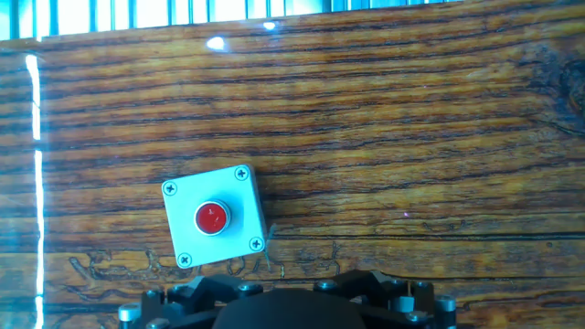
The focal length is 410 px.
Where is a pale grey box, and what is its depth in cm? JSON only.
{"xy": [239, 197], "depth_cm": 32.9}
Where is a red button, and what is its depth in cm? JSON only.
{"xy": [210, 217], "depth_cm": 31.5}
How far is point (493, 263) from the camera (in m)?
0.411
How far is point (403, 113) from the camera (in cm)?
41.0
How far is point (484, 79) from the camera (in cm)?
41.1
